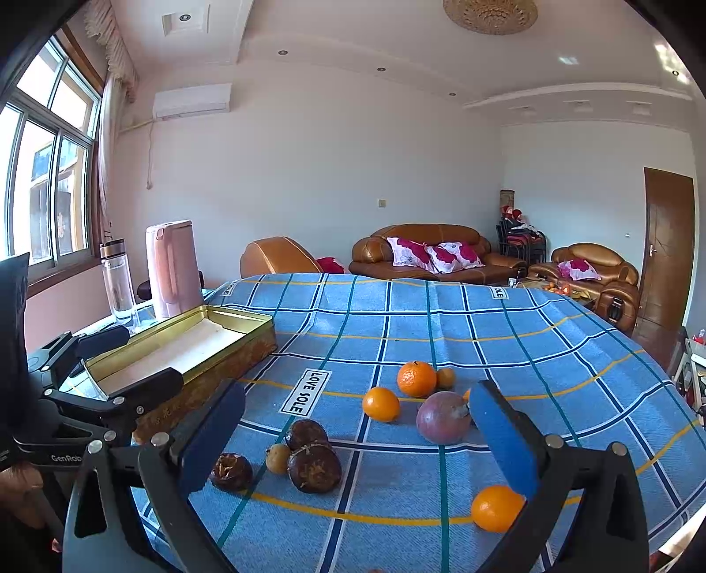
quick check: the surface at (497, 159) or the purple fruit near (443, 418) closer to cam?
The purple fruit near (443, 418).
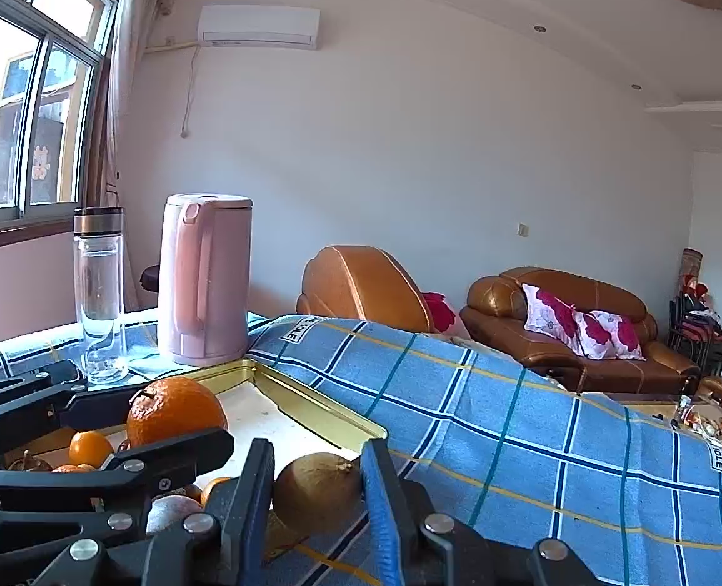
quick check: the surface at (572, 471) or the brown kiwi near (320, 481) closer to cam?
The brown kiwi near (320, 481).
